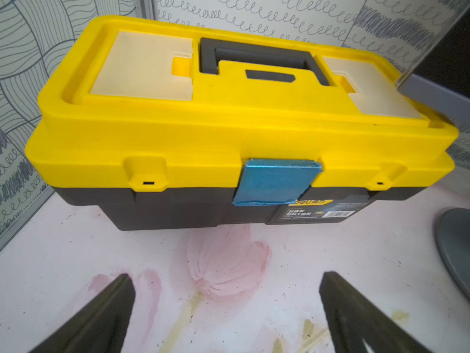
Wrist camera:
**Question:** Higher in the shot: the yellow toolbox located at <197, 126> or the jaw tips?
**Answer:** the yellow toolbox located at <197, 126>

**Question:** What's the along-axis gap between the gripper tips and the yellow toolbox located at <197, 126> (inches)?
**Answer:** 2.6

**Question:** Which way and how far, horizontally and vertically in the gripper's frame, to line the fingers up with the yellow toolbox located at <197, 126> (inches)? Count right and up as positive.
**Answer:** -0.8, 2.1

